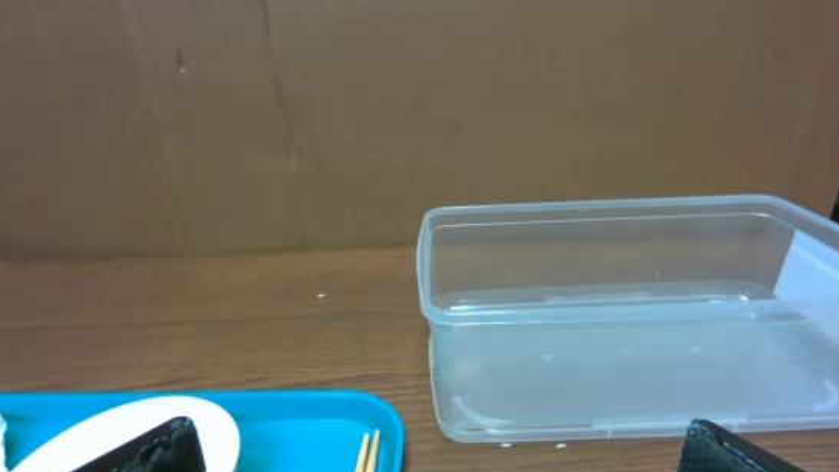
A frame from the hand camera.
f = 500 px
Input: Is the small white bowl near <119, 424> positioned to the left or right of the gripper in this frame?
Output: left
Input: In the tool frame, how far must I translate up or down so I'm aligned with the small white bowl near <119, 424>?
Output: down by 14.0 centimetres
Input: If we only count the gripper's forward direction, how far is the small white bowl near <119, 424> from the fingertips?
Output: 15.6 centimetres
